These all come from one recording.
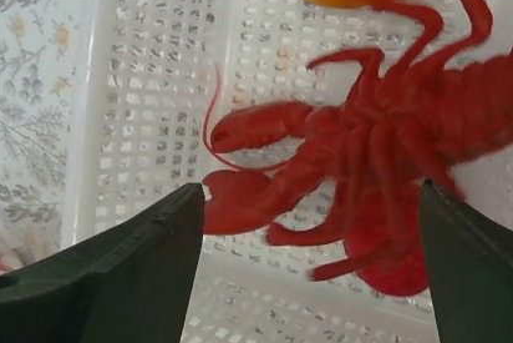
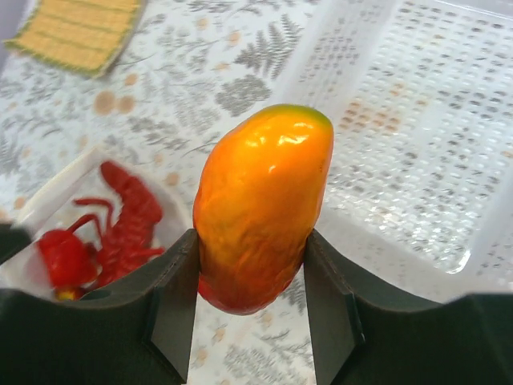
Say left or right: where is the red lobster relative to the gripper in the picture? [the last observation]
left
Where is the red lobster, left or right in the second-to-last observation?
right
